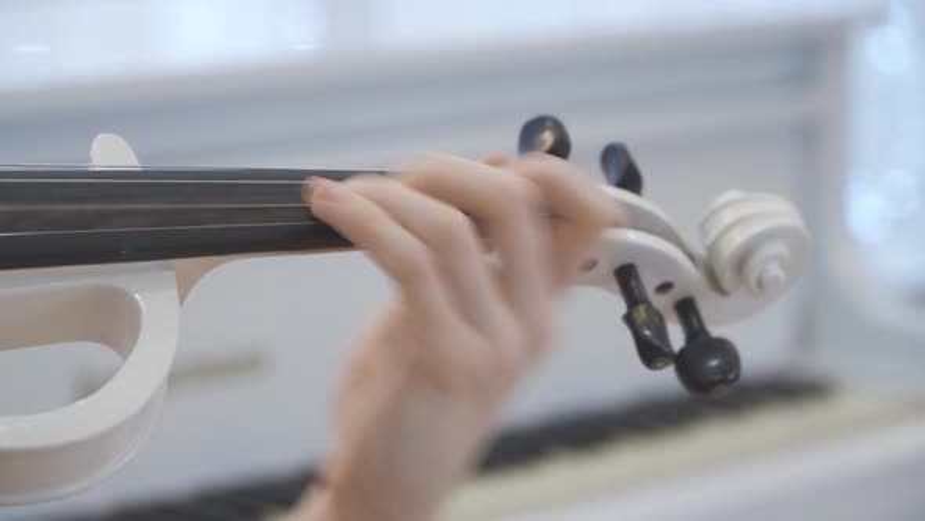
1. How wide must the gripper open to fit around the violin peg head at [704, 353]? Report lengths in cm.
The violin peg head at [704, 353]: about 2.0 centimeters.
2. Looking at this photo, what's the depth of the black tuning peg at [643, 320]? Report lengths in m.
I'd say 0.526 meters.
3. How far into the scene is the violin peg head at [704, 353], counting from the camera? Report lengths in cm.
Roughly 53.0 centimeters.
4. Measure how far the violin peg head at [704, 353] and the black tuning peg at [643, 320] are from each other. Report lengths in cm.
It's about 2.4 centimeters.
